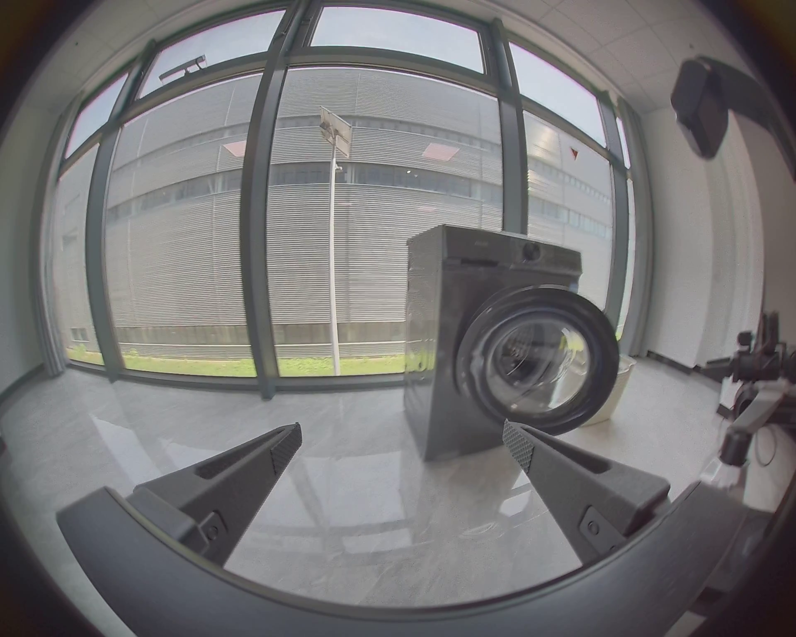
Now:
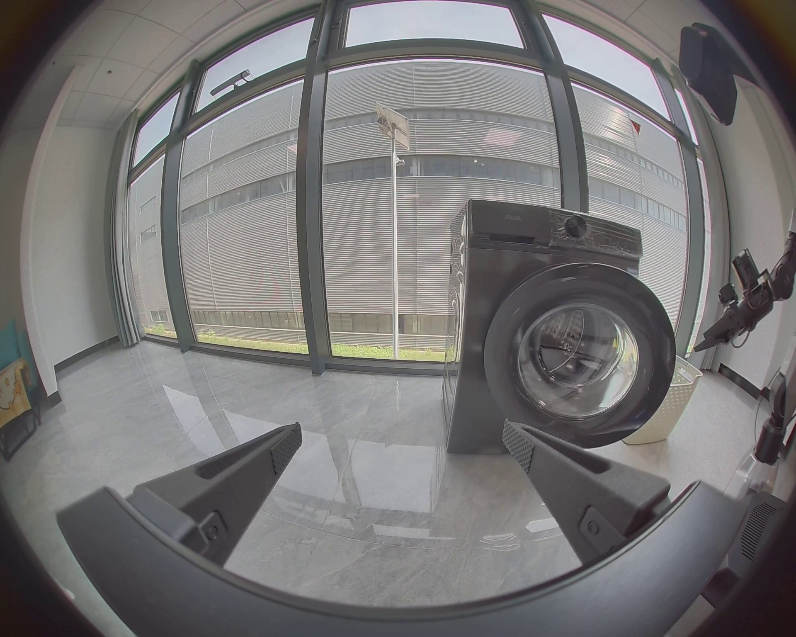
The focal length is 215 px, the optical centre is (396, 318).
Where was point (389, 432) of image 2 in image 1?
[360, 452]
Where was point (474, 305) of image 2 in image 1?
[446, 323]
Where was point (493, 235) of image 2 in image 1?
[464, 259]
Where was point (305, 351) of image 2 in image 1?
[250, 373]
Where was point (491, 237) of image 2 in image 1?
[462, 261]
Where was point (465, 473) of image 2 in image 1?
[444, 478]
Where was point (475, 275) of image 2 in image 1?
[447, 296]
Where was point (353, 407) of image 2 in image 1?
[315, 431]
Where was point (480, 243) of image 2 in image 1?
[452, 267]
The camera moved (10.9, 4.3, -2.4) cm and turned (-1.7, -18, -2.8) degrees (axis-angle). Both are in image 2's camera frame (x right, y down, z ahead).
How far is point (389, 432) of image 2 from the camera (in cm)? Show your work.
Match in image 1: (360, 452)
Lens distortion: too large to triangulate
Depth by eye ≈ 83.0 cm
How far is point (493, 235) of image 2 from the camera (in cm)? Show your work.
Match in image 1: (464, 259)
Lens distortion: too large to triangulate
Depth by eye ≈ 47.3 cm
